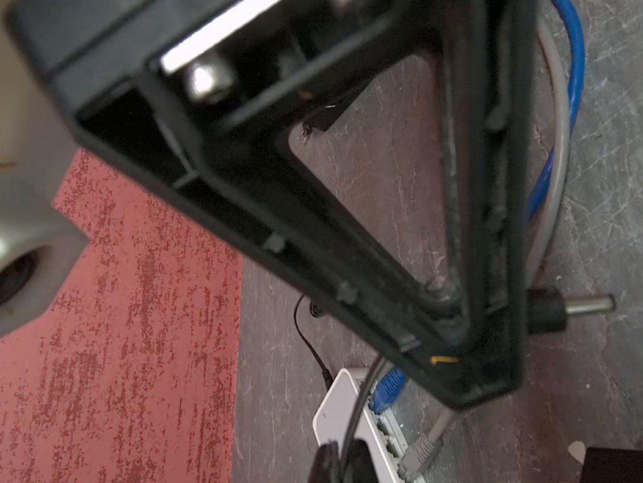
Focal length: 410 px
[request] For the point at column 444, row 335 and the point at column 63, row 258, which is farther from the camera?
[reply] My answer is the point at column 63, row 258.
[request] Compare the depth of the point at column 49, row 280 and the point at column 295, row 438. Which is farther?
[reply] The point at column 295, row 438 lies farther out.
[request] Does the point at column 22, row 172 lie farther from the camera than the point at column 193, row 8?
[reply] yes
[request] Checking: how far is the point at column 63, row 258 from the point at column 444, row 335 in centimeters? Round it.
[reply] 9 cm or so.
